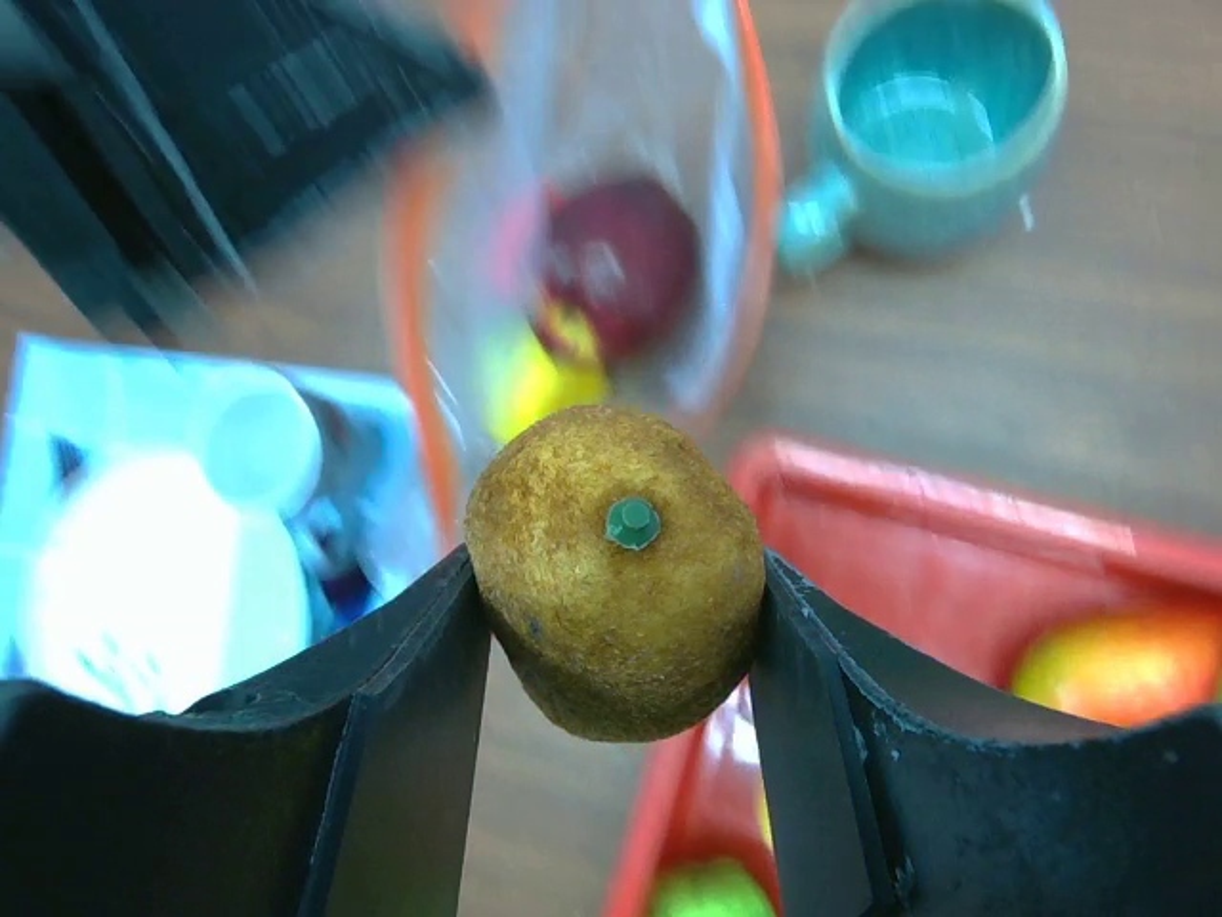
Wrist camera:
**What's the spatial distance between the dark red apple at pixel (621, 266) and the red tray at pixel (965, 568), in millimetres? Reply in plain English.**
The dark red apple at pixel (621, 266) and the red tray at pixel (965, 568) sit about 222 millimetres from each other.

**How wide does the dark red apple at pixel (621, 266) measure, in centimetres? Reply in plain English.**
The dark red apple at pixel (621, 266) is roughly 6.4 centimetres across.

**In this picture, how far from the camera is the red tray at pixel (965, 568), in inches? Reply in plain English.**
From the lens, the red tray at pixel (965, 568) is about 14.5 inches away.

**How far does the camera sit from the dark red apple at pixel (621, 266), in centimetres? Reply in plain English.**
The z-distance from the camera to the dark red apple at pixel (621, 266) is 30.9 centimetres.

